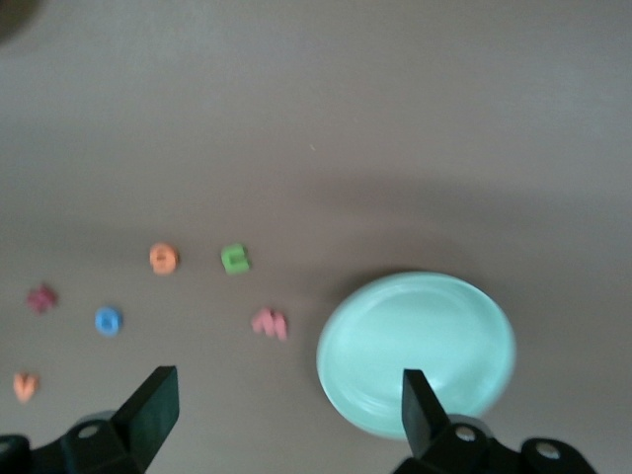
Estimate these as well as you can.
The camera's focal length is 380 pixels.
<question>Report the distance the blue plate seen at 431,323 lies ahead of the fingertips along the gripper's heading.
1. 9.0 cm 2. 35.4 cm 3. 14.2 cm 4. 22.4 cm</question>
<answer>4. 22.4 cm</answer>
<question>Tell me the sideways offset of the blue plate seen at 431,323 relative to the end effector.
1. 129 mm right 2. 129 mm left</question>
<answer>1. 129 mm right</answer>
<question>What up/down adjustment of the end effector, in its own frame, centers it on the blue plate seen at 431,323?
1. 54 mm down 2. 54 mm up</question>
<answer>1. 54 mm down</answer>
